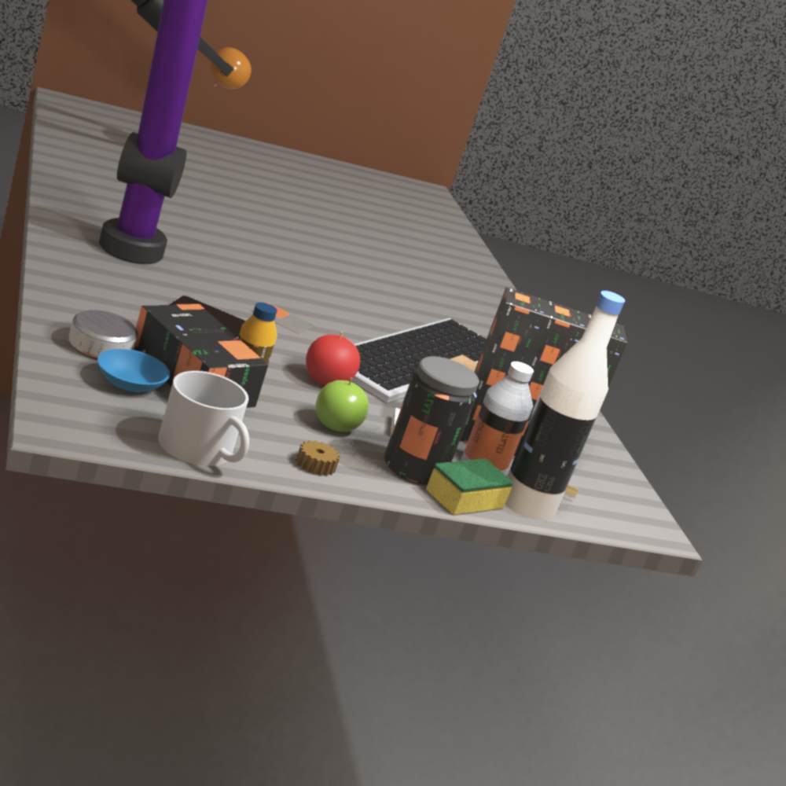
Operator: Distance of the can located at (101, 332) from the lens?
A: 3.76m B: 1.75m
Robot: B
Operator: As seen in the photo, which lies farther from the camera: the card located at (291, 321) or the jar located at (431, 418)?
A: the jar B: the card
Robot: B
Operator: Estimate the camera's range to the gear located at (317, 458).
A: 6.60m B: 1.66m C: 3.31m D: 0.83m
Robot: B
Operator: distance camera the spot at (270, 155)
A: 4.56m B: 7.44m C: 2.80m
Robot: C
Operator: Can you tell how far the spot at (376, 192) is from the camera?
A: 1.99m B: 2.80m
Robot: B
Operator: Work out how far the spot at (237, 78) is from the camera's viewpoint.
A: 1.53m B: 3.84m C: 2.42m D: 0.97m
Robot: C
